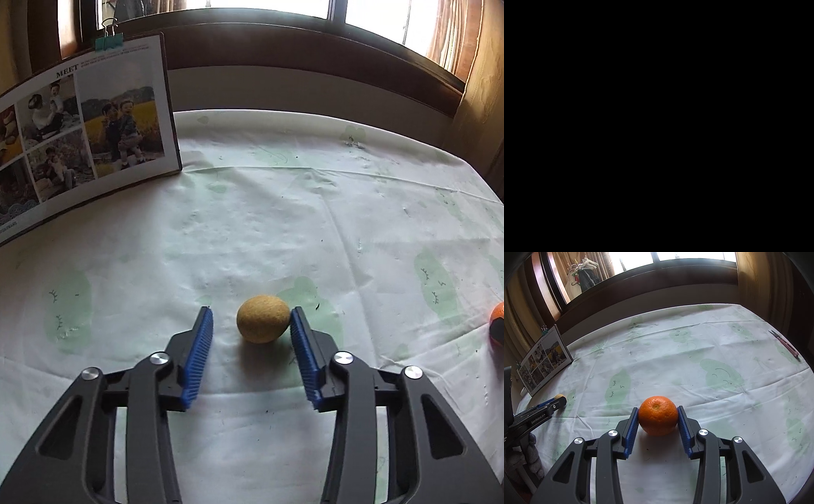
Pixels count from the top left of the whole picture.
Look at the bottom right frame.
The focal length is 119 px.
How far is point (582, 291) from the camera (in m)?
0.793
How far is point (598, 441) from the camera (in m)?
0.071
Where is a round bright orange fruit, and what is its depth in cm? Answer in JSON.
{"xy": [658, 415], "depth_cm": 9.7}
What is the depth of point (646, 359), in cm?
20.0
